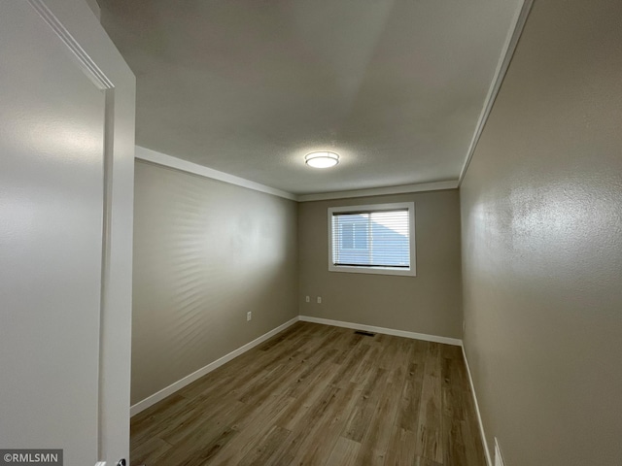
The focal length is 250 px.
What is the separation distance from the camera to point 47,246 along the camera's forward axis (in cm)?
50

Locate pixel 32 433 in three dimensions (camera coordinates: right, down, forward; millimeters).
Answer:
(-495, 357, 449)

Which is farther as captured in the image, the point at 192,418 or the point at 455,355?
the point at 455,355

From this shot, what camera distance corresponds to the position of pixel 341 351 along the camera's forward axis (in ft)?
11.1

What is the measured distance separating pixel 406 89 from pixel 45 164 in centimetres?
155

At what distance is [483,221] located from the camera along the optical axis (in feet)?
5.98

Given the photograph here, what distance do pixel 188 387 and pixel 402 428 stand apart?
2.08 meters

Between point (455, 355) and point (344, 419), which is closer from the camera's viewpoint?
point (344, 419)

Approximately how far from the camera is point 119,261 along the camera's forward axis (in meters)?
0.75

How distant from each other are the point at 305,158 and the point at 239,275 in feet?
5.99

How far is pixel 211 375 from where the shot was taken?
2.82 metres

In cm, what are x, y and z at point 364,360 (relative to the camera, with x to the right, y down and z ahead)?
(67, 158, 312)

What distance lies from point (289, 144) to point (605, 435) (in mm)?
2197

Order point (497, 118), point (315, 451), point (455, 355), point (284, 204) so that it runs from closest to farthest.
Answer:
point (497, 118)
point (315, 451)
point (455, 355)
point (284, 204)

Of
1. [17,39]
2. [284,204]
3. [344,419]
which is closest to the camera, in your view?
[17,39]

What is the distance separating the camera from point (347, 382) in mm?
2646

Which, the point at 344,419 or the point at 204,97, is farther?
the point at 344,419

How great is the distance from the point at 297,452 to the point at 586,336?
191cm

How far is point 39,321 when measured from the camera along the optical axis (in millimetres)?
475

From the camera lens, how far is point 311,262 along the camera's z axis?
466 centimetres

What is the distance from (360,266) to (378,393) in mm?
2078

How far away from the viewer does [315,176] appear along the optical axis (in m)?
3.27

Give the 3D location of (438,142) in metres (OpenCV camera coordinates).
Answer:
(1.11, -0.79, 2.19)
